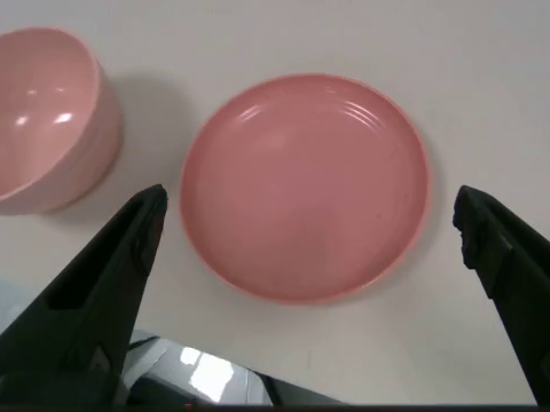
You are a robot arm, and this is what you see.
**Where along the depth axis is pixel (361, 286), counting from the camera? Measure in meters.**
0.23 m

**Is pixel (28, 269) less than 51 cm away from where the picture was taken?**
Yes

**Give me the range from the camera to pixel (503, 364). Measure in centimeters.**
21 cm

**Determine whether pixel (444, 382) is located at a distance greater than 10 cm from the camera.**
Yes

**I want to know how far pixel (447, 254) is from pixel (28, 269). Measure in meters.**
0.30 m

